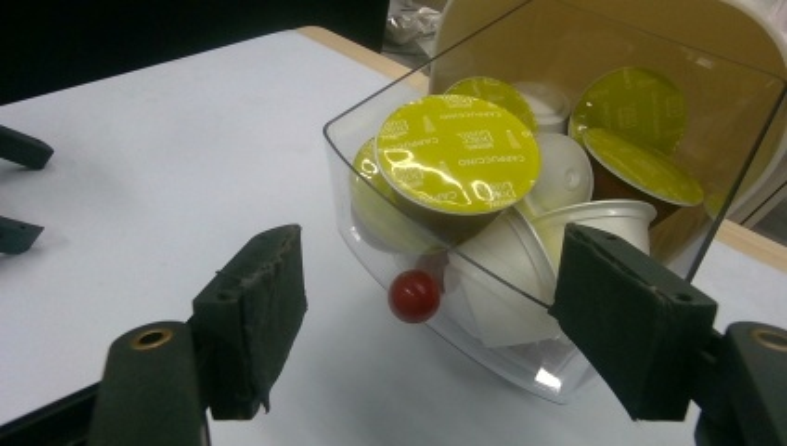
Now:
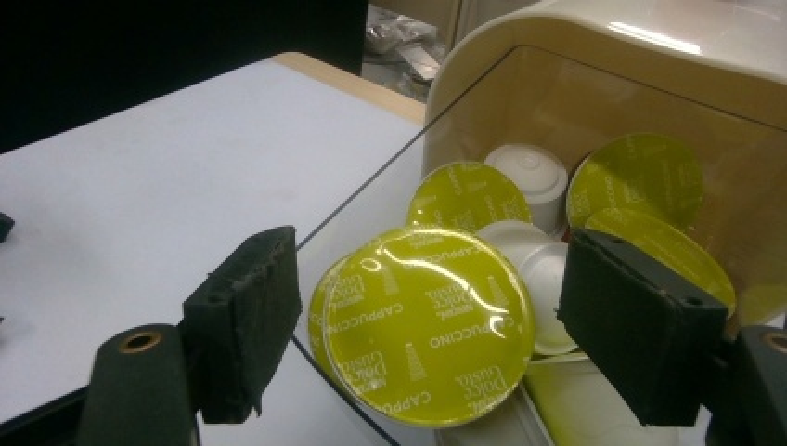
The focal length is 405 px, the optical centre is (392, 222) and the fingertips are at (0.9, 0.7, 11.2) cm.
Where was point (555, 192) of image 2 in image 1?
[561, 116]
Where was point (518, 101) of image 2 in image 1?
[532, 46]
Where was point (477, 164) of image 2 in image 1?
[497, 82]
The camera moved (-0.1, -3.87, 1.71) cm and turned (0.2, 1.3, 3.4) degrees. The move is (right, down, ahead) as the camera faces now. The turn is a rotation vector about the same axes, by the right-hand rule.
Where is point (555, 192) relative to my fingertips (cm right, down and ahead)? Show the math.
Match in image 1: (561, 116)
Lens distortion: small
With the camera's turn undone = (561, 116) rotated by (-0.2, -1.3, -3.4) degrees = (544, 109)
Parallax in y = 109 − 192 = -83 px
Pixels from centre = 109 − 222 = -113 px
Depth = (focal length × move down − pixels from centre × move ahead) ÷ parallax = (405 × (-3.87) − (-113) × 1.71) ÷ (-83) = (-1567.35 − (-193.23)) ÷ (-83) = -1374.12 ÷ (-83) = 16.6 cm
Right of the camera = (x − centre x) × depth ÷ focal length = (555 − 392) × 16.6 ÷ 405 = 6.7 cm
Down from the camera = (y − centre y) × depth ÷ focal length = (192 − 222) × 16.6 ÷ 405 = -1.2 cm
From the fingertips = (right, down, depth) − fingertips = (6.7, -1.2, 16.6) − (0.9, 0.7, 11.2) = (5.8, -1.9, 5.4) cm
Is that point where the fingertips would close? no
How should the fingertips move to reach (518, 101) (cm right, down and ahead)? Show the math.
Match in image 1: (532, 46)
Lens distortion: small
With the camera's turn undone = (532, 46) rotated by (-0.2, -1.3, -3.4) degrees = (511, 41)
Parallax in y = 41 − 101 = -60 px
Pixels from centre = 41 − 222 = -181 px
Depth = (focal length × move down − pixels from centre × move ahead) ÷ parallax = (405 × (-3.87) − (-181) × 1.71) ÷ (-60) = (-1567.35 − (-309.51)) ÷ (-60) = -1257.84 ÷ (-60) = 21.0 cm
Right of the camera = (x − centre x) × depth ÷ focal length = (518 − 392) × 21.0 ÷ 405 = 6.5 cm
Down from the camera = (y − centre y) × depth ÷ focal length = (101 − 222) × 21.0 ÷ 405 = -6.3 cm
From the fingertips = (right, down, depth) − fingertips = (6.5, -6.3, 21.0) − (0.9, 0.7, 11.2) = (5.6, -7.0, 9.8) cm
Is that point where the fingertips would close? no
